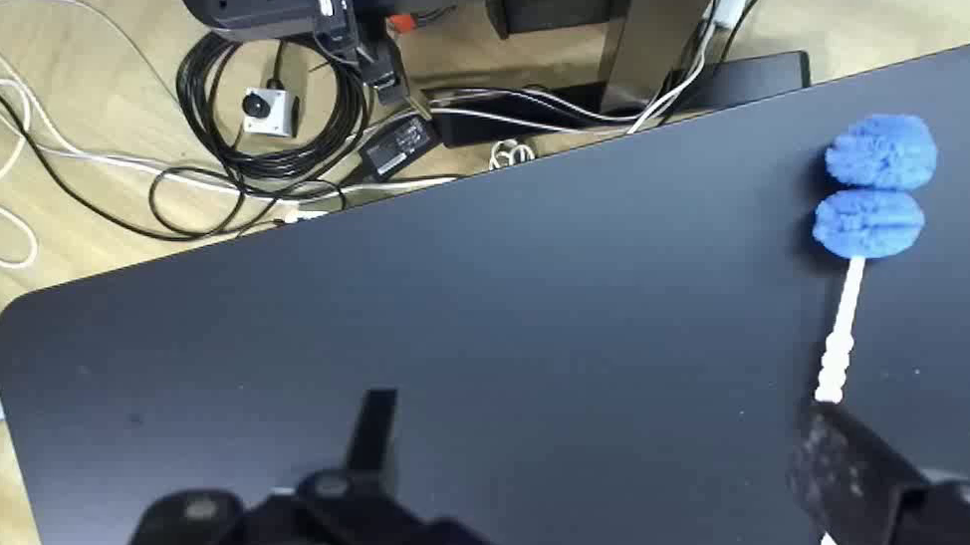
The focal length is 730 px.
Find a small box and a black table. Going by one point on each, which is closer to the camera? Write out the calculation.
Small box: pixel (269, 115), depth ≈ 132.1 cm
Black table: pixel (518, 335), depth ≈ 55.0 cm
Comparison: 55.0 < 132.1
Closer: black table
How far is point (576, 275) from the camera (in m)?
0.54
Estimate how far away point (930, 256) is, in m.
0.51
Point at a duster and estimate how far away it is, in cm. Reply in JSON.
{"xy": [867, 223], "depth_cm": 47.3}
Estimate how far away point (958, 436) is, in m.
0.52
